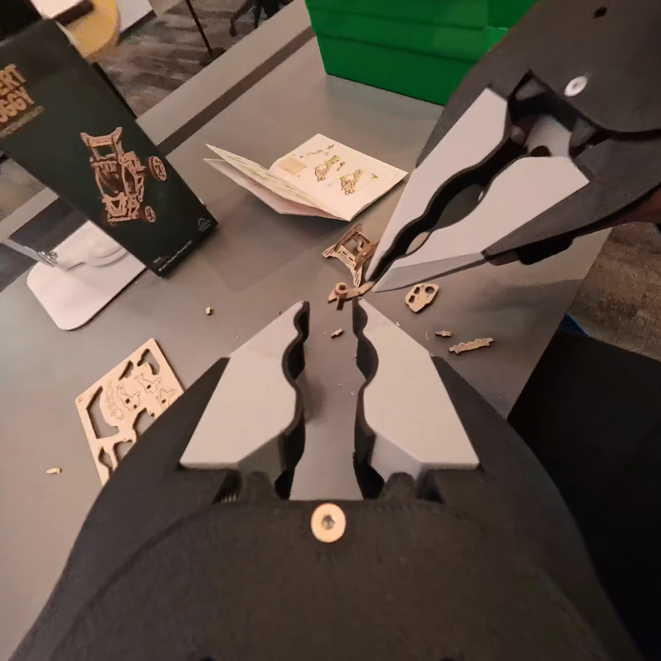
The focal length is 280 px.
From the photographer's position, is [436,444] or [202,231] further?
[202,231]

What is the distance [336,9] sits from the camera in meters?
0.360

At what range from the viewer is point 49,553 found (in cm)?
21.4

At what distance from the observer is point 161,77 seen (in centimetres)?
249.5

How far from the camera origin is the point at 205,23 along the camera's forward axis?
9.440 ft

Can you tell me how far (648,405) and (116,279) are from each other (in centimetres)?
52.3

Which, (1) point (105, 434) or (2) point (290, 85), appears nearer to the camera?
(1) point (105, 434)

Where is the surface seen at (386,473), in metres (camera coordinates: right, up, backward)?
(0.014, -0.037, -0.071)

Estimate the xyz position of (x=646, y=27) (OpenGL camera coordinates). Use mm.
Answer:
(102, 98, -90)

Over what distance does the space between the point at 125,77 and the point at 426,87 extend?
3.810 meters

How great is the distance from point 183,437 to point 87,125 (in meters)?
0.307

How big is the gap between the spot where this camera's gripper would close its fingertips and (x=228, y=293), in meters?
0.179

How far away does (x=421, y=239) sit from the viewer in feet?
0.885

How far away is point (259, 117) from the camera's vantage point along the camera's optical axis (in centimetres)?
44.1

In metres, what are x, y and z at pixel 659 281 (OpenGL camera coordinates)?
(1.007, 0.149, -0.850)

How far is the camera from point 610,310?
0.844 meters

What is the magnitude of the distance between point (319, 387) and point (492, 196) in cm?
17.0

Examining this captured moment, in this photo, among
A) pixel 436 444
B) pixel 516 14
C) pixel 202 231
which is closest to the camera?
pixel 436 444

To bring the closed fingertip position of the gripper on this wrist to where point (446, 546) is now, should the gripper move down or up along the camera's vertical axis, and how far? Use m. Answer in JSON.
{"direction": "down", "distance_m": 0.051}

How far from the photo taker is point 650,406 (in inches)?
8.03

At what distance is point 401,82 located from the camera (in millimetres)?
370

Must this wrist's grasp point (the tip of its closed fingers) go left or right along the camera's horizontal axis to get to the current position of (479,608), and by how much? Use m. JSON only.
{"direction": "right", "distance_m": 0.021}

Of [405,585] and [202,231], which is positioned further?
[202,231]

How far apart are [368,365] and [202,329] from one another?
0.230 m

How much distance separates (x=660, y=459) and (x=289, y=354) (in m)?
0.257

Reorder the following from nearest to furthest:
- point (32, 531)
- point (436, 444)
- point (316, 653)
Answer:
1. point (316, 653)
2. point (436, 444)
3. point (32, 531)

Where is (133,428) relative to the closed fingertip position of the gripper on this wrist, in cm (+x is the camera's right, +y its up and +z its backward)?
(-17.3, -10.1, -9.2)
